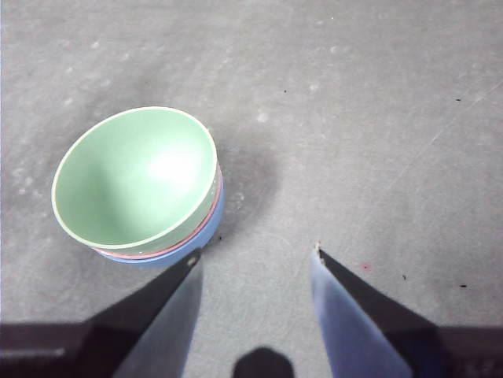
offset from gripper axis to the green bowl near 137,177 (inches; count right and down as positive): [-4.8, 1.9]
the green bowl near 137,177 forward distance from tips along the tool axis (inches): 9.2
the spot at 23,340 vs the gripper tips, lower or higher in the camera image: lower
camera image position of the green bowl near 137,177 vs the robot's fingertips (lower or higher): higher
